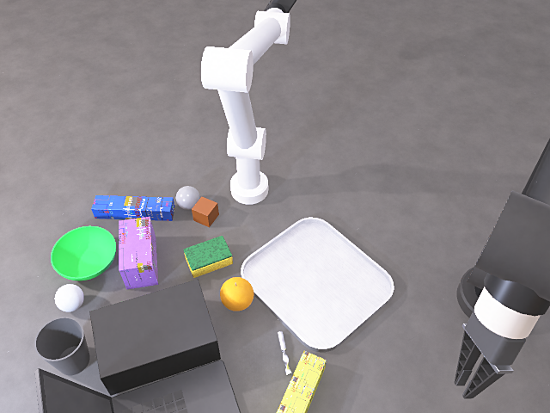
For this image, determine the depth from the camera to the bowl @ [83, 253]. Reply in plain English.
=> The depth of the bowl @ [83, 253] is 1.25 metres.
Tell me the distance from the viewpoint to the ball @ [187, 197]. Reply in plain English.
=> The ball @ [187, 197] is at a depth of 1.29 metres.
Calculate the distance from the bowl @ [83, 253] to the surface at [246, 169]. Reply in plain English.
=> Straight-line distance, the bowl @ [83, 253] to the surface at [246, 169]: 0.41 metres.
